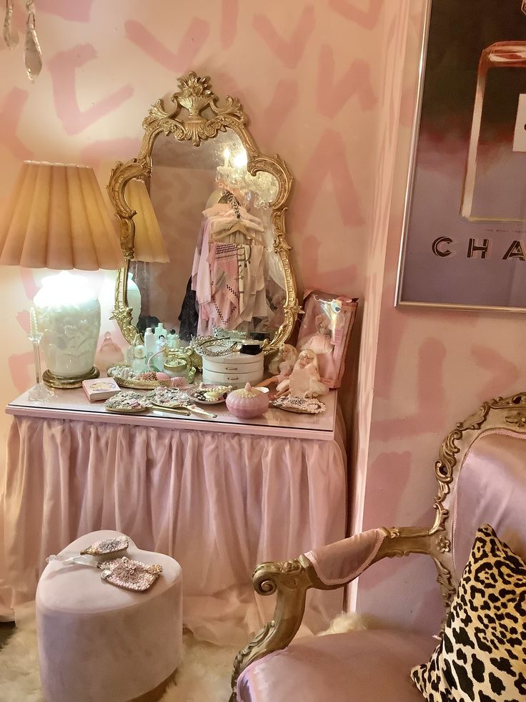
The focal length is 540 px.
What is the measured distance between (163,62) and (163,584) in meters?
1.69

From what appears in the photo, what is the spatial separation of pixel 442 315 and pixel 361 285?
2.47 ft

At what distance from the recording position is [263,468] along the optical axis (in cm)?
164

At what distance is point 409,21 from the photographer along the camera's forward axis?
1123 millimetres

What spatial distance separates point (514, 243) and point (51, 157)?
1.63 metres

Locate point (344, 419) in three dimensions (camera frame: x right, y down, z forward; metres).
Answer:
(0.31, 0.26, 2.03)

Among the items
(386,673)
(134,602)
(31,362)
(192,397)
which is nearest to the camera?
(386,673)

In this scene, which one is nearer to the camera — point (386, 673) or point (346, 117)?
point (386, 673)

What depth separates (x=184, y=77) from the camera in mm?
1855

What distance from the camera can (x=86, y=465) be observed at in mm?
1750

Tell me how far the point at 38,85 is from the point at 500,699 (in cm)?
219

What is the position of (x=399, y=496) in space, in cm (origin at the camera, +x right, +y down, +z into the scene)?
(35, 37, 137)

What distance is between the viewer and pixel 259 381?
1.94 meters

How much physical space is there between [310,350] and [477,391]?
0.72 m

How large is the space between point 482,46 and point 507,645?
3.68ft

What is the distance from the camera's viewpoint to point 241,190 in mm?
1922

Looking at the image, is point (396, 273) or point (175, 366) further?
point (175, 366)

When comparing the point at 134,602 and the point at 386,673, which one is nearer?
the point at 386,673

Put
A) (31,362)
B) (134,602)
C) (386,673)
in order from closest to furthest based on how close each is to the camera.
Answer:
(386,673), (134,602), (31,362)

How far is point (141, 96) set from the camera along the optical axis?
6.27 ft

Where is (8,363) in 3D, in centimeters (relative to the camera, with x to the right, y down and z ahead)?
(-103, 5, 218)

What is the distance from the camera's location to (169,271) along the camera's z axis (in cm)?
202

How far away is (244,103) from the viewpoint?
188cm
